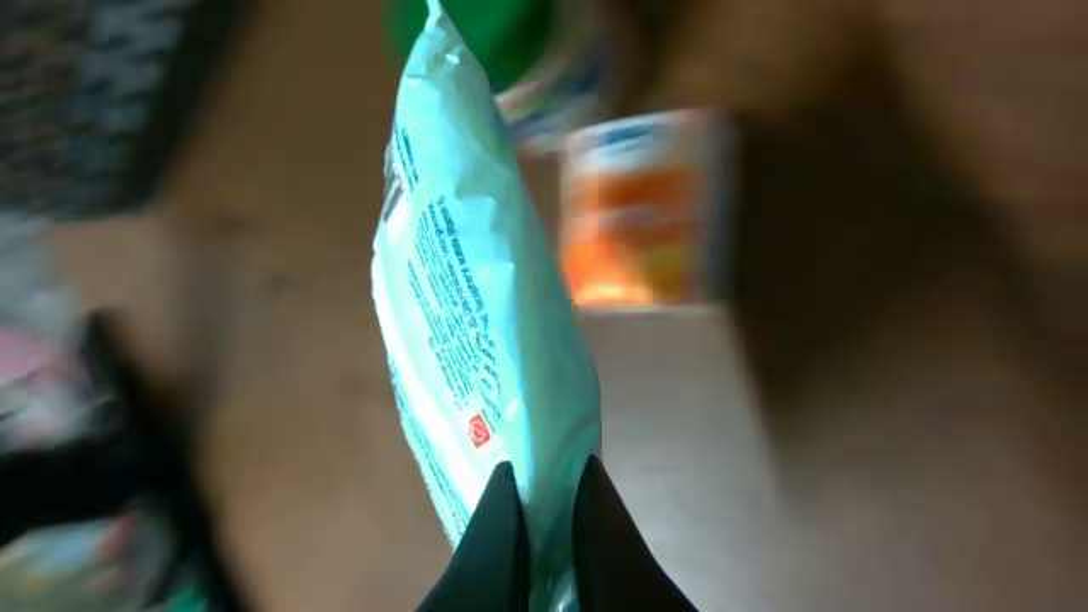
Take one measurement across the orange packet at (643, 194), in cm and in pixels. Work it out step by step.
True size: about 6.8 cm
Opposite edges: (643, 116), (643, 306)
Apparent size = 306 - 116 = 190 px
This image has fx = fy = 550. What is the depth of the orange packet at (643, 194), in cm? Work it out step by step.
Depth = focal length * true size / apparent size = 550 * 6.8 / 190 = 19.7 cm
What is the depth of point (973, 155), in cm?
16.9
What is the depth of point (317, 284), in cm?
34.8
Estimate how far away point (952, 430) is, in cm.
16.4
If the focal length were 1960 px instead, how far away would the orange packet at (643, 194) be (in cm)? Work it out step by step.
Depth = focal length * true size / apparent size = 1960 * 6.8 / 190 = 70.1 cm
